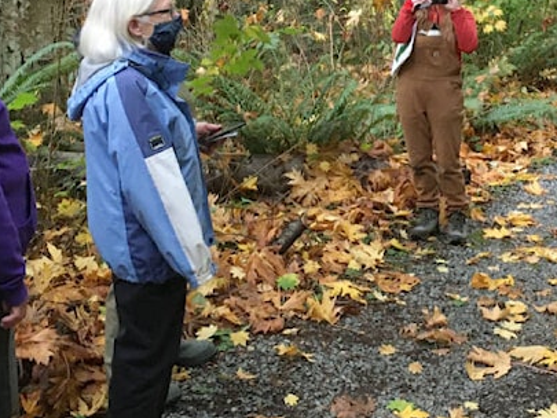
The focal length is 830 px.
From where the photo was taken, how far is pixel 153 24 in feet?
10.5

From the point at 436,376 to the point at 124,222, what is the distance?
206 centimetres

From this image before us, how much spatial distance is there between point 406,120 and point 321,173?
42.3 inches

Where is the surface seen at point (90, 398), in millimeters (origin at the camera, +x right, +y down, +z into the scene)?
(-876, 885, 4128)

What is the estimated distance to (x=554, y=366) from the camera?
440 cm

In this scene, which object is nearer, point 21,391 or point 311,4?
point 21,391

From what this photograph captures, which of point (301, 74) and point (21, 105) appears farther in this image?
point (301, 74)

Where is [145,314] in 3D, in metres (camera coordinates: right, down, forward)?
(-0.50, 0.40, 3.30)

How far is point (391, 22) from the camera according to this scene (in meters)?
10.1

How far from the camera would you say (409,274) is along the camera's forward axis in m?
5.80

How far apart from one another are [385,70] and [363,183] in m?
2.41

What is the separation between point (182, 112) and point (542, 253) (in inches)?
144

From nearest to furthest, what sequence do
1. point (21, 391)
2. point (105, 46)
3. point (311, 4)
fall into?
1. point (105, 46)
2. point (21, 391)
3. point (311, 4)

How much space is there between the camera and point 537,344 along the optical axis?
15.4 ft

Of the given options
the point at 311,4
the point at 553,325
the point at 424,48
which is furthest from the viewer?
the point at 311,4

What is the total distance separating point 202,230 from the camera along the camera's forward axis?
3.33m

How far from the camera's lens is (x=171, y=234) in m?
3.09

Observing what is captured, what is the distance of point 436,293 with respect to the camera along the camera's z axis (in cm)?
549

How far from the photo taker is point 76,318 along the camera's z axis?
15.1ft

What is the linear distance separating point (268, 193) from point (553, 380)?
3171mm

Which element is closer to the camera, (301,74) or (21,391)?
(21,391)

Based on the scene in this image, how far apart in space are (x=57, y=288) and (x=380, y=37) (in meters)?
6.18

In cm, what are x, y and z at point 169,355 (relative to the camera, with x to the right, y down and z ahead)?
(-42, 58, 344)
